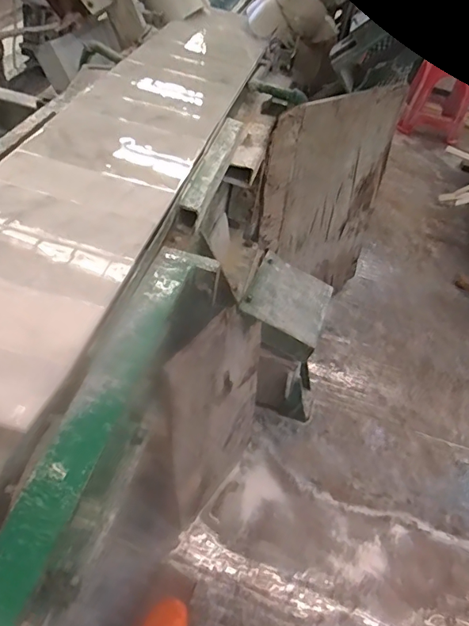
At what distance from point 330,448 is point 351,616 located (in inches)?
16.11

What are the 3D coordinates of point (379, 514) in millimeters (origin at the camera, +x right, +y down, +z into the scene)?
(386, 536, 1241)

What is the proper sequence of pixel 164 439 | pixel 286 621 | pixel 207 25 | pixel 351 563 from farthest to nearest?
pixel 207 25
pixel 351 563
pixel 286 621
pixel 164 439

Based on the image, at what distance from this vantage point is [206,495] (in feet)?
3.800

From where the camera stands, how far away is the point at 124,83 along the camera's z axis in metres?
1.032

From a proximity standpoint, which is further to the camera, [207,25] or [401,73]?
[207,25]

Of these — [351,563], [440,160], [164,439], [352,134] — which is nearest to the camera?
[164,439]

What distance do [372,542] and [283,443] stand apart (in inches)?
13.17

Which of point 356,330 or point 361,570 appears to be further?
point 356,330

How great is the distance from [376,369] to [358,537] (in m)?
0.551

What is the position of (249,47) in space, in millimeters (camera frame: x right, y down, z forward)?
(44, -756, 1332)

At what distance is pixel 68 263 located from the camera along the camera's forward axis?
2.191 feet

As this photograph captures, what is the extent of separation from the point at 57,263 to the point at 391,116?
110.6cm

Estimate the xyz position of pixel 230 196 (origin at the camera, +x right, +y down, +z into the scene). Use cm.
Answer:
(-1.2, -30.8, 123.8)

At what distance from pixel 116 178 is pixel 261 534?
35.71 inches

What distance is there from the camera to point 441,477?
1330mm

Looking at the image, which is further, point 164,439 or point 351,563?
point 351,563

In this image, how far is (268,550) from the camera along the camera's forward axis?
113.7 centimetres

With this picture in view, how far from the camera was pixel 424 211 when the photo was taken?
2.159m

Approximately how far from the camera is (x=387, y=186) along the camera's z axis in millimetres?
2353

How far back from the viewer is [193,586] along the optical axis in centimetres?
108.5

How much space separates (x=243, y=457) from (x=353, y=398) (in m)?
0.417

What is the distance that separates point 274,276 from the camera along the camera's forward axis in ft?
4.164
